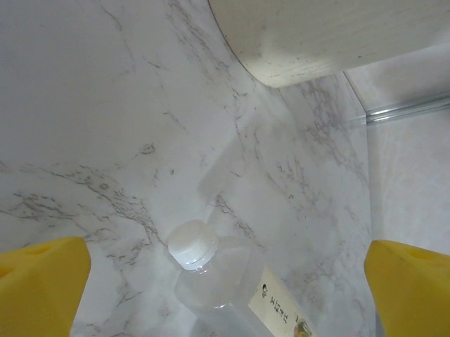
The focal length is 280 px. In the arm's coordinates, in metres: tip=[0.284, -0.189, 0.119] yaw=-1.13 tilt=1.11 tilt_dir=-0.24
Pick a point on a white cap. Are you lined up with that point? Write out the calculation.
White cap: pixel (193, 241)
Going straight down, the gripper lands at: (85, 245)
Offset right in the image ≈ 0.051 m
Offset up in the image ≈ 0.003 m
Image right, in the arm's axes = (cos(yaw), sin(yaw)) = (cos(-1.13), sin(-1.13)) = (0.427, -0.904)
Image up, in the arm's axes = (-sin(yaw), cos(yaw)) = (0.904, 0.427)
Move = offset right × image right + offset up × image up = 0.051 × (0.427, -0.904) + 0.003 × (0.904, 0.427) = (0.024, -0.045) m
Target = tip + move = (0.284, -0.189) + (0.024, -0.045) = (0.308, -0.234) m
Length of the move = √(0.024² + (-0.045)²) = 0.051 m
Lined up (within 0.02 m)? 0.051 ≥ 0.02, so no
